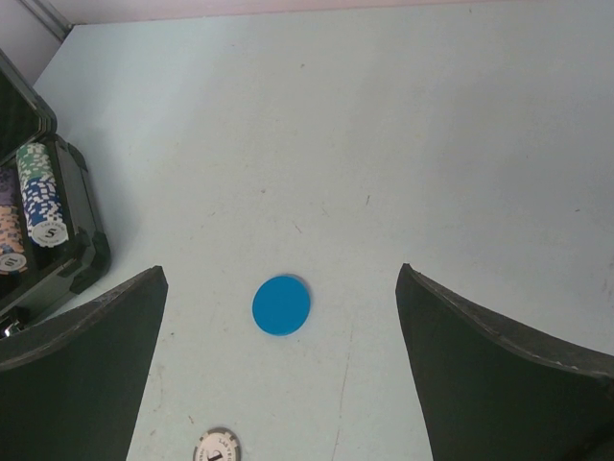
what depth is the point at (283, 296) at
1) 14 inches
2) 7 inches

1) 14 inches

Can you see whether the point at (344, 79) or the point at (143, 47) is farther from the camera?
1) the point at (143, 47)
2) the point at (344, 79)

1) the point at (143, 47)

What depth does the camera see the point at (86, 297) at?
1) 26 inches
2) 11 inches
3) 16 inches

3) 16 inches

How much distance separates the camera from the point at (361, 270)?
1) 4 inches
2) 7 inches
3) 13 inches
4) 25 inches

3) 13 inches

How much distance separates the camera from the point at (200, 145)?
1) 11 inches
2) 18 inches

2) 18 inches

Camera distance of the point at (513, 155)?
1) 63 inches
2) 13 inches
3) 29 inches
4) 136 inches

2) 13 inches

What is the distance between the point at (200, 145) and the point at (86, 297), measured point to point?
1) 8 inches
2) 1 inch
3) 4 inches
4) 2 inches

1) 8 inches

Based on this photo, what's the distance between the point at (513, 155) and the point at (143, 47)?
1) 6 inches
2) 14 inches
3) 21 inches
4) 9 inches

3) 21 inches

